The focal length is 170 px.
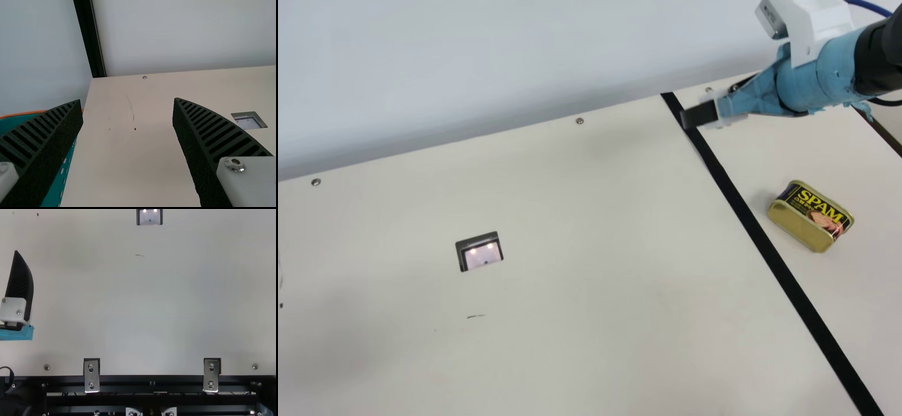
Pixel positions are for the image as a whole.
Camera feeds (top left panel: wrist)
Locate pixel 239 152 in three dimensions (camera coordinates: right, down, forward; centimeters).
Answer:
(4.7, 2.4, 7.8)

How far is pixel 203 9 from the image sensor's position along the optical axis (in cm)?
46.2

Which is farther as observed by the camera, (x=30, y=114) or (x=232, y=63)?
(x=232, y=63)

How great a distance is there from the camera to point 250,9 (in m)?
0.474

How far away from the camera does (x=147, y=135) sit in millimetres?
358

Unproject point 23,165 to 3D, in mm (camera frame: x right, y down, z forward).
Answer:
(-51, 29, 74)

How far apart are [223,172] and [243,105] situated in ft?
1.390

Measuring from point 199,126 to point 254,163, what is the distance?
3.4cm

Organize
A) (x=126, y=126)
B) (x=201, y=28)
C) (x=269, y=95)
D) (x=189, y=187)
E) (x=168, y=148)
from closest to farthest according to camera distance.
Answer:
(x=189, y=187) < (x=168, y=148) < (x=126, y=126) < (x=269, y=95) < (x=201, y=28)

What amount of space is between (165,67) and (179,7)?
0.186 metres

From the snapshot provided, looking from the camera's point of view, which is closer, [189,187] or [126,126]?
[189,187]

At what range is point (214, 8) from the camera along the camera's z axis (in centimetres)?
46.3

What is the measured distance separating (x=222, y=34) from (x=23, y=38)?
0.587 meters

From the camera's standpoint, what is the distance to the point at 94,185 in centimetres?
28.5

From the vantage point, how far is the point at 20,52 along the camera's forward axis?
19.30 inches

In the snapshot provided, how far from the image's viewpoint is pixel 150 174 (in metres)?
0.297

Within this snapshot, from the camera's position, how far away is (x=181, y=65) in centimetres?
57.2
